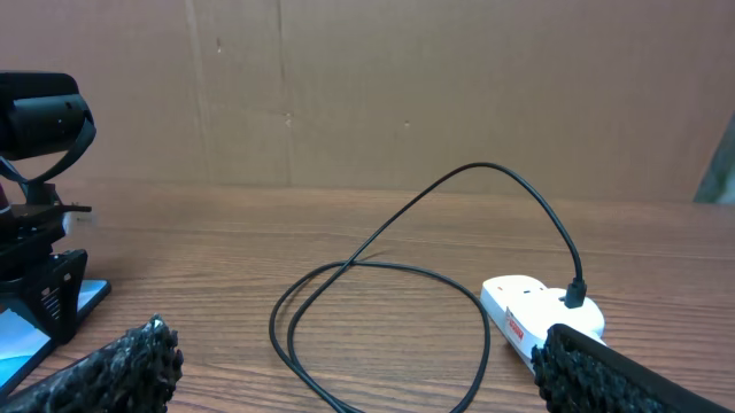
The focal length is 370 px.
### How far are the fingers' ends from the black plug in mm? Format: JSON
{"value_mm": 246}

